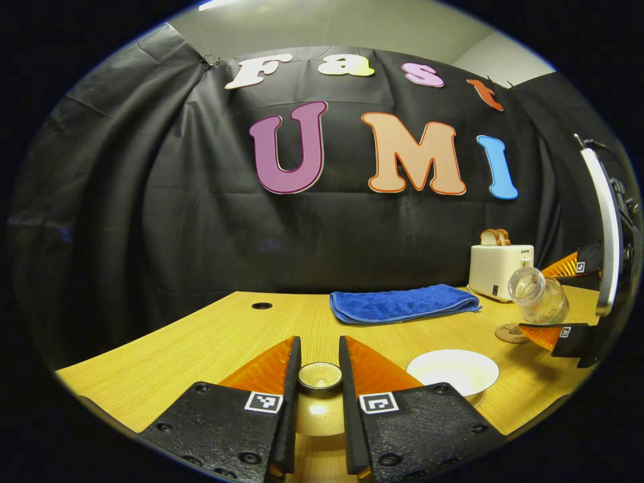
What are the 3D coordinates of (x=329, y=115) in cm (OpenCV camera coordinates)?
(2.6, -46.8, 59.2)

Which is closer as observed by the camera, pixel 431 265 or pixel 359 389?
pixel 359 389

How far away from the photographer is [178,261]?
563 millimetres

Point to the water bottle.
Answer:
(533, 295)

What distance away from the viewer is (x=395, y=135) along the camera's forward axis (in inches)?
22.16

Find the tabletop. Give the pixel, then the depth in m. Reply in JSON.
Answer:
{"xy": [215, 335], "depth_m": 0.294}

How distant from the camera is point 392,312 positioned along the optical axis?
1.307ft

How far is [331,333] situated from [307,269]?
30.5 centimetres

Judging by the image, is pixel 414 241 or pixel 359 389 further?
pixel 414 241

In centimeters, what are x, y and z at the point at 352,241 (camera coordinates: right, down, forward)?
(8.8, -0.1, 61.2)

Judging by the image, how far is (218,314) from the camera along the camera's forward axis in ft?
1.312

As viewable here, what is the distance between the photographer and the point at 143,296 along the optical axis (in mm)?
481

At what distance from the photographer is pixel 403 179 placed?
57.4cm

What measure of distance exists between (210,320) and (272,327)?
0.425 feet

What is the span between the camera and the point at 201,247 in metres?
0.601

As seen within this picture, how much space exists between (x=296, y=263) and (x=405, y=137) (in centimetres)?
56.1

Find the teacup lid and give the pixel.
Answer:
(319, 377)

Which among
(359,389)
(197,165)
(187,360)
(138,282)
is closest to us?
(359,389)

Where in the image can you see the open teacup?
(453, 370)

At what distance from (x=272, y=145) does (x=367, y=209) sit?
1.208ft

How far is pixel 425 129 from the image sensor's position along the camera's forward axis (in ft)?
1.819

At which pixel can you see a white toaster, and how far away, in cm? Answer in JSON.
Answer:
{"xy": [500, 270], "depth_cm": 39.4}

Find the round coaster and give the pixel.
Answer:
[508, 333]
